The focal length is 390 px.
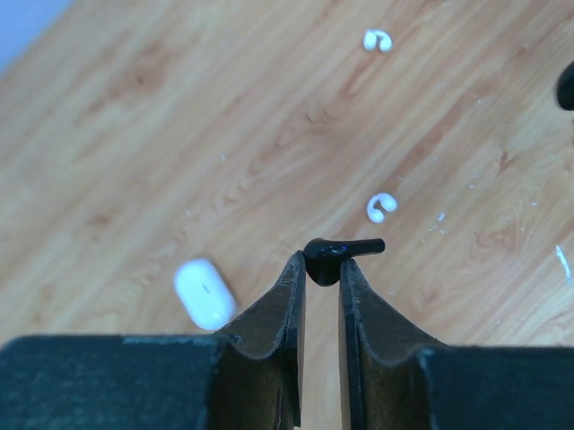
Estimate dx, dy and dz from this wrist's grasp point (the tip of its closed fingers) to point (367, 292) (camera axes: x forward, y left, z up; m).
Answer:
(-0.044, -0.008, -0.002)

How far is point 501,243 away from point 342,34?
258 mm

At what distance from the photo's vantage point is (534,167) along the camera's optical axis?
1.051 ft

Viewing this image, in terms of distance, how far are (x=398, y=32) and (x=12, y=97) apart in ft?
1.467

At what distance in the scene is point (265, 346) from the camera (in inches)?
2.77

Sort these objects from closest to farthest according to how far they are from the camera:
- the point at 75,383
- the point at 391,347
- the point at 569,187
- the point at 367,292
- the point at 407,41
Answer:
the point at 75,383 → the point at 391,347 → the point at 367,292 → the point at 569,187 → the point at 407,41

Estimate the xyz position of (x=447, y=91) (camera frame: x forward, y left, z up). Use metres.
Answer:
(0.354, -0.153, 0.117)

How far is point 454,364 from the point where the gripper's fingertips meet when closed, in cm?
11.6

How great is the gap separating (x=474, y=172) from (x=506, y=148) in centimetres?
3.6

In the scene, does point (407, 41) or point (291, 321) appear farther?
point (407, 41)

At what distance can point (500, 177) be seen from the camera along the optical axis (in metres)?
0.326

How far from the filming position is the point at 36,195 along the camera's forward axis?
449 mm

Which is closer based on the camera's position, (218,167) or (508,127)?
(508,127)

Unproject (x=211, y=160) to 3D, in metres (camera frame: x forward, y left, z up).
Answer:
(0.404, 0.075, 0.055)

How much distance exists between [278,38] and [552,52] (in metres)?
0.268

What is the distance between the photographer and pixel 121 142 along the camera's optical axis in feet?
1.429

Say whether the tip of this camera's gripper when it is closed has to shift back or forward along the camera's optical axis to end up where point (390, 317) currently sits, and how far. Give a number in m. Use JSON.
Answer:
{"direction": "back", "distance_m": 0.061}

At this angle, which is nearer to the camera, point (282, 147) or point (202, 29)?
point (282, 147)

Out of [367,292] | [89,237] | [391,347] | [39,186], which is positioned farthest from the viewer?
[39,186]

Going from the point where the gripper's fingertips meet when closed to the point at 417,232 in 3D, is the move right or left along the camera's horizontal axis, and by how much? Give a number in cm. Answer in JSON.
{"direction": "right", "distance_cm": 10.2}

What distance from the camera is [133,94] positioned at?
1.460ft

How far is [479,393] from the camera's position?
0.030 metres

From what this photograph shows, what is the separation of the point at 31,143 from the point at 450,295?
474mm

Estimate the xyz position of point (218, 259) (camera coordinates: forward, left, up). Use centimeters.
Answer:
(38.0, 6.4, -4.3)

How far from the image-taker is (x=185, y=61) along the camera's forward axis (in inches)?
17.19

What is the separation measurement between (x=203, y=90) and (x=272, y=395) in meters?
0.413

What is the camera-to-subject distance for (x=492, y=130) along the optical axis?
0.336 m
